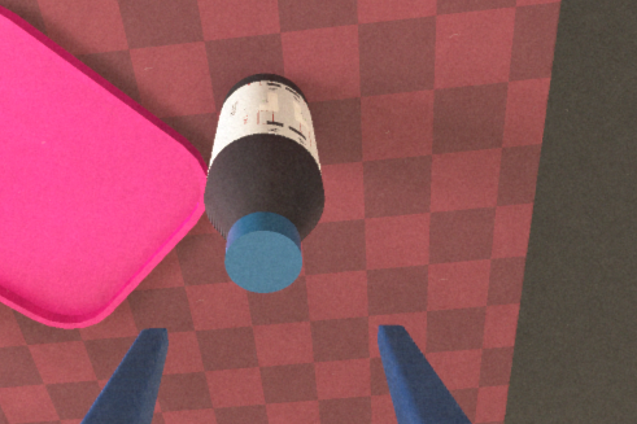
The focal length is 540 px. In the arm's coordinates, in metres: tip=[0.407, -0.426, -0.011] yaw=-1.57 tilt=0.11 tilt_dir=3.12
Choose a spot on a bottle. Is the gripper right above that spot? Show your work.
Bottle: at (264, 182)
Going straight down, the gripper lands at: (272, 249)
Error right in the image: about -0.003 m
Error up in the image: about 0.013 m
Image right, in the arm's axes = (cos(yaw), sin(yaw)) = (cos(-1.57), sin(-1.57)) = (0.001, -1.000)
Image up, in the arm's axes = (-sin(yaw), cos(yaw)) = (1.000, 0.001)
Move = error right * image right + error up * image up = -0.003 * (0.001, -1.000) + 0.013 * (1.000, 0.001) = (0.013, 0.003) m
Target = tip + move = (0.407, -0.426) + (0.013, 0.003) = (0.420, -0.423) m
Distance to move = sqrt(0.013^2 + 0.003^2) = 0.013 m
Lined up (within 0.02 m)? 0.013 < 0.02, so yes
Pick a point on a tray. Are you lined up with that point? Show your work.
Tray: at (20, 166)
Going straight down, the gripper lands at: (272, 249)
Error right in the image: about -0.165 m
Error up in the image: about -0.040 m, after correcting for the viewing angle (in raw pixels, the point is above the landing spot)
Image right, in the arm's axes = (cos(yaw), sin(yaw)) = (cos(-1.57), sin(-1.57)) = (0.001, -1.000)
Image up, in the arm's axes = (-sin(yaw), cos(yaw)) = (1.000, 0.001)
Move = error right * image right + error up * image up = -0.165 * (0.001, -1.000) + (-0.040) * (1.000, 0.001) = (-0.040, 0.165) m
Target = tip + move = (0.407, -0.426) + (-0.040, 0.165) = (0.367, -0.261) m
Distance to move = sqrt((-0.040)^2 + 0.165^2) = 0.170 m
Lined up (within 0.02 m)? 0.170 >= 0.02, so no
